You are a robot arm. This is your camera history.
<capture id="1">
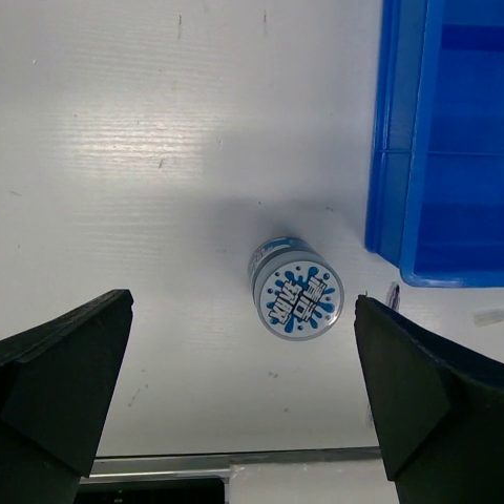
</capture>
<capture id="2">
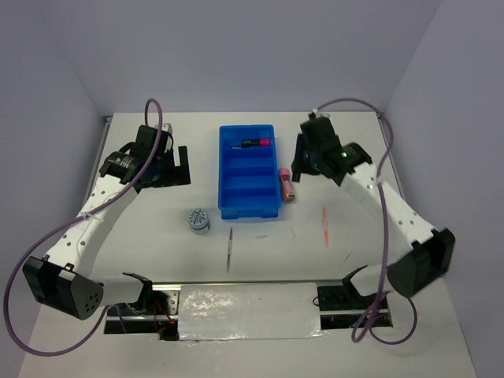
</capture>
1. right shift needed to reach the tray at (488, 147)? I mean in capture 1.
Yep.
